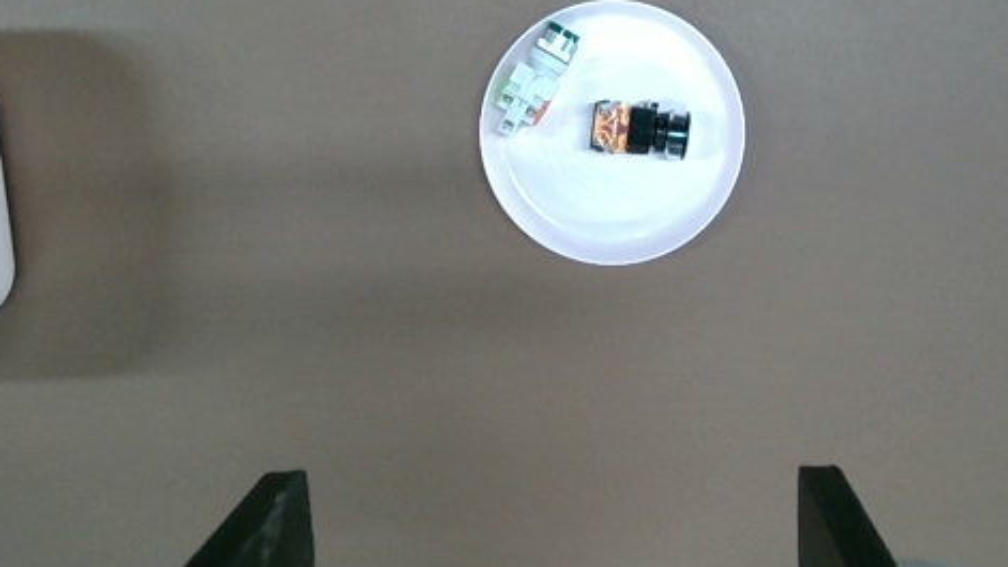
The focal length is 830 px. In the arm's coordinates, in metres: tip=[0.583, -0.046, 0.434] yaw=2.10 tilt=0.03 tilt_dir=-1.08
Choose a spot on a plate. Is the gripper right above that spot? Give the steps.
Plate: at (606, 210)
Going straight down, the gripper lands at: (607, 196)
Error right in the picture ≈ 0.000 m
Error up in the picture ≈ -0.009 m
Picture right, in the arm's axes = (cos(yaw), sin(yaw)) = (cos(2.10), sin(2.10)) = (-0.505, 0.863)
Picture up, in the arm's axes = (-sin(yaw), cos(yaw)) = (-0.863, -0.505)
Move = error right * picture right + error up * picture up = 0.000 * (-0.505, 0.863) + (-0.009) * (-0.863, -0.505) = (0.008, 0.005) m
New position = tip + move = (0.583, -0.046) + (0.008, 0.005) = (0.591, -0.041) m
Distance to move = sqrt(0.008^2 + 0.005^2) = 0.009 m
Lined up (within 0.02 m)? 0.009 < 0.02, so yes
